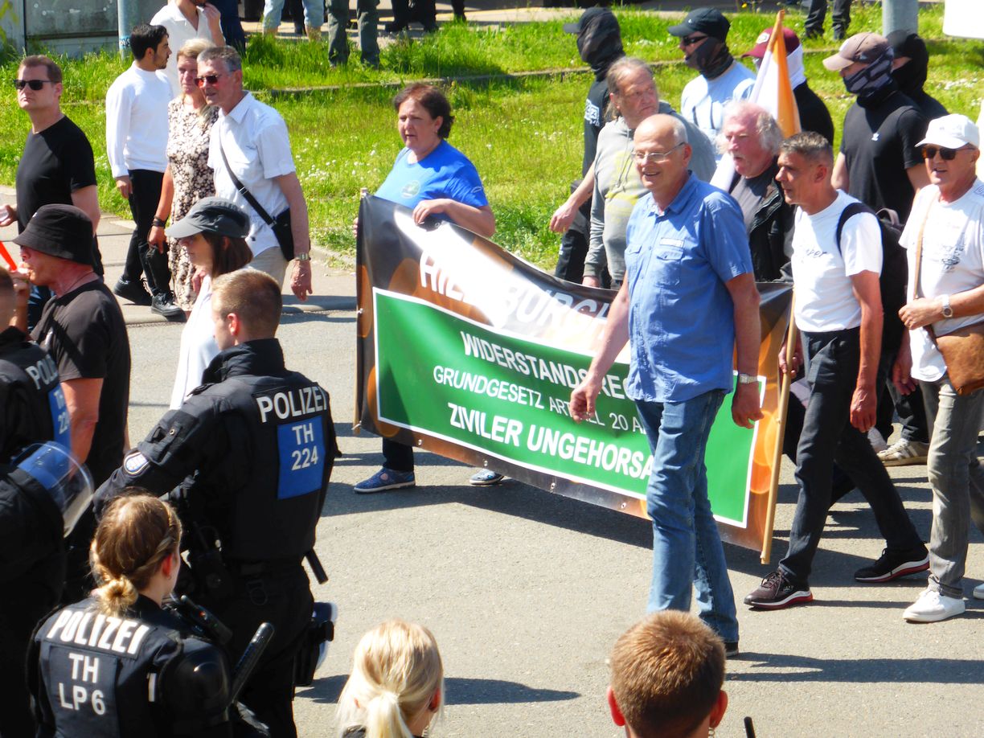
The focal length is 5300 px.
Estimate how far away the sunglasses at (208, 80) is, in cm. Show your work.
Edge pixels: (196, 80), (219, 76)
True size across the line of sight ~ 10.9 cm
Apparent size = sqrt((219 - 196)**2 + (80 - 76)**2) = 23 px
Depth = focal length * true size / apparent size = 5300 * 10.9 / 23 = 2511.7 cm
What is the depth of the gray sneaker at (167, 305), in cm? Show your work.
Edge pixels: (151, 311), (183, 311)
True size across the line of sight ~ 18.1 cm
Apparent size = 183 - 151 = 32 px
Depth = focal length * true size / apparent size = 5300 * 18.1 / 32 = 2997.8 cm
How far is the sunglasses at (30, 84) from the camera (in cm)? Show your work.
Edge pixels: (13, 81), (48, 82)
True size across the line of sight ~ 15.7 cm
Apparent size = sqrt((48 - 13)**2 + (82 - 81)**2) = 35 px
Depth = focal length * true size / apparent size = 5300 * 15.7 / 35 = 2377.4 cm
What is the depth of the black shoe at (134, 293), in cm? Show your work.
Edge pixels: (114, 285), (151, 300)
True size across the line of sight ~ 23.3 cm
Apparent size = sqrt((151 - 114)**2 + (300 - 285)**2) = 40 px
Depth = focal length * true size / apparent size = 5300 * 23.3 / 40 = 3087.2 cm
